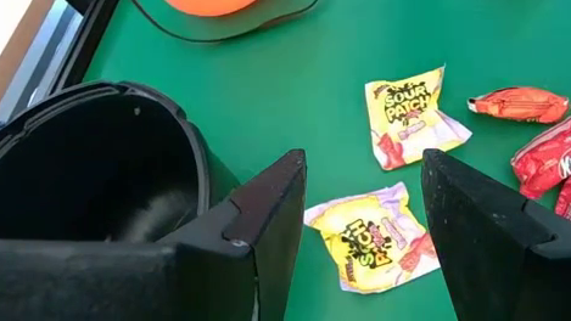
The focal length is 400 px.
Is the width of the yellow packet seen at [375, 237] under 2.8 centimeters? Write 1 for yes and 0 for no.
0
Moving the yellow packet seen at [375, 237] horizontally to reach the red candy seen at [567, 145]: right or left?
right
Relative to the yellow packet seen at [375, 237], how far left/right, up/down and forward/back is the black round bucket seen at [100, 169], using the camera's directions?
20.0 centimeters to the left, 4.4 centimeters up and 1.9 centimeters forward
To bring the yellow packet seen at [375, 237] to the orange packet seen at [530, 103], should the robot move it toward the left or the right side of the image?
right
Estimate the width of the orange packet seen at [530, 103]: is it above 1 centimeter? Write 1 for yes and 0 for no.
1
